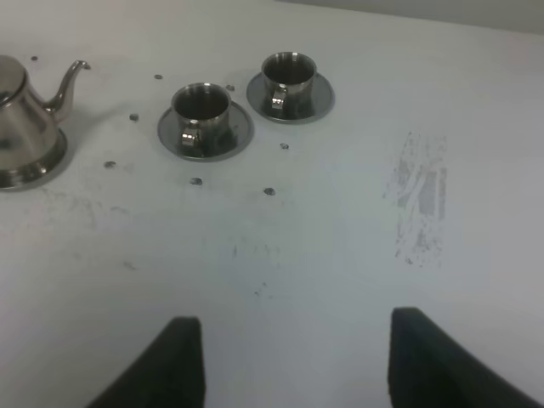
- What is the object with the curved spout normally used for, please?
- It is normally used for holding and pouring hot drinks such as tea.
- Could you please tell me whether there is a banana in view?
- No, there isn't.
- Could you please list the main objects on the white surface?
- A metal teapot, two metal cups, two saucers
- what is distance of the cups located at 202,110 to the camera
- 51.3 centimetres
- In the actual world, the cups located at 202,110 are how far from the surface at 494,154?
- 29.1 centimetres
